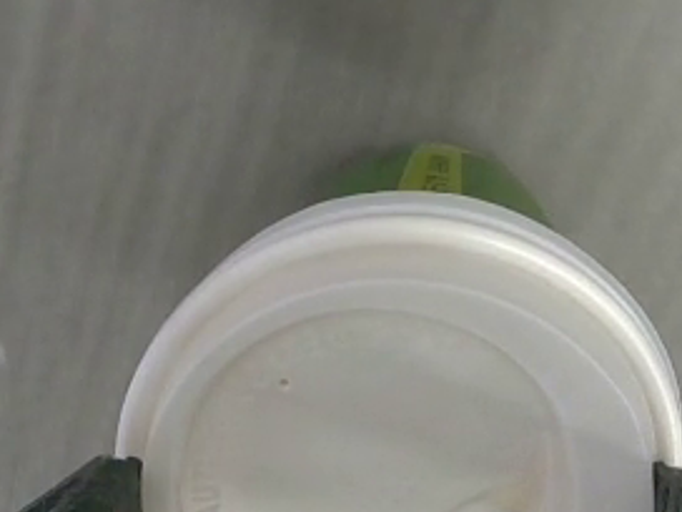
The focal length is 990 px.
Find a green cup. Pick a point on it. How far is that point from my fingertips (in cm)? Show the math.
Where the fingertips would meet: at (396, 480), depth ≈ 14.9 cm
Green cup: at (435, 166), depth ≈ 24.2 cm
Forward = object depth − fingertip depth = 24.2 − 14.9 = 9.3 cm
Right of the fingertips ≈ 0.7 cm
Down from the fingertips ≈ -6.5 cm
Total distance = √(forward² + right² + down²) = √(9.3² + 0.7² + (-6.5)²) = 11.4 cm
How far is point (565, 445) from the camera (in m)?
0.142
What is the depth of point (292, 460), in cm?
14.6
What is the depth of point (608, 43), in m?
0.237
